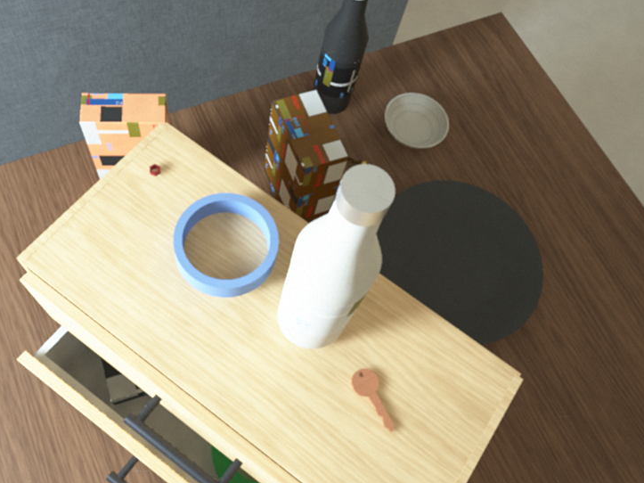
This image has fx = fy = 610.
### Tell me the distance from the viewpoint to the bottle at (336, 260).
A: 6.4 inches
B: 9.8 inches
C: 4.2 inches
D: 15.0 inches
D

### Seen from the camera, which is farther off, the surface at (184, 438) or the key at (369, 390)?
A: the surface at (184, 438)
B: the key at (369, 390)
A

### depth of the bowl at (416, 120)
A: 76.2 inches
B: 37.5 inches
B

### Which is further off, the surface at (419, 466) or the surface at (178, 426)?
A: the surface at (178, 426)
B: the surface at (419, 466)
A

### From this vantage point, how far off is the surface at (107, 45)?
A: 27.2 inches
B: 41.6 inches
B

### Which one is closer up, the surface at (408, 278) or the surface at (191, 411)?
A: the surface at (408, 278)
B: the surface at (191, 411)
B

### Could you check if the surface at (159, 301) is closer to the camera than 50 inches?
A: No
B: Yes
B

